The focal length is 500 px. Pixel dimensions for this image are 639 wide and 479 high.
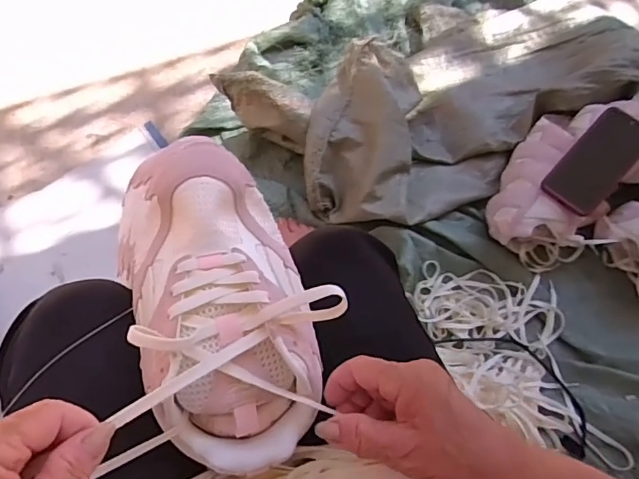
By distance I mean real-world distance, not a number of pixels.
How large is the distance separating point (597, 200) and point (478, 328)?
282 millimetres

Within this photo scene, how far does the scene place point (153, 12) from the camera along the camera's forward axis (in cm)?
125.1

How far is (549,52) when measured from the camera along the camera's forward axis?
0.95m

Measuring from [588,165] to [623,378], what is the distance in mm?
332

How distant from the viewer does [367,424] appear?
0.29 m

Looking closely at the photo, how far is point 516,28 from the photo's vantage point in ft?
3.23

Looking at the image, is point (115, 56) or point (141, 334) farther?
point (115, 56)

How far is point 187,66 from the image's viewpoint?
1.00 meters

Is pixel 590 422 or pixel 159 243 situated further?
pixel 590 422

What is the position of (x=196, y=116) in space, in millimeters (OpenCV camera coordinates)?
(-240, -238, 943)

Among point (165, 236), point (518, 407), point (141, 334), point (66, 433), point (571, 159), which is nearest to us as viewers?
point (66, 433)

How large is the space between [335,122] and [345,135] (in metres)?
0.03

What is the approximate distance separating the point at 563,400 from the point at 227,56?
875mm

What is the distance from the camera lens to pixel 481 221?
2.888 ft

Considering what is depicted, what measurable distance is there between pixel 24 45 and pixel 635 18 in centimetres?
145.9

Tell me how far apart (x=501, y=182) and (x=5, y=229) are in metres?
0.86

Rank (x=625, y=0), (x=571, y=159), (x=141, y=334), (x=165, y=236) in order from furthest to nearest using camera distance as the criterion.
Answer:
1. (x=625, y=0)
2. (x=571, y=159)
3. (x=165, y=236)
4. (x=141, y=334)

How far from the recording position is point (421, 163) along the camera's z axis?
920 mm

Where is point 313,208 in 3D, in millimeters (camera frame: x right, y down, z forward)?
(-13, -52, 850)

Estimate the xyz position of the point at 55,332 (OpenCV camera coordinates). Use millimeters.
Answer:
(-193, 68, 344)

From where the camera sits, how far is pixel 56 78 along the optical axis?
4.269ft

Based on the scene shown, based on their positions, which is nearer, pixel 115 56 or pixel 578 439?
pixel 578 439

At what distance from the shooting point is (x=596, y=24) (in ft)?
3.15
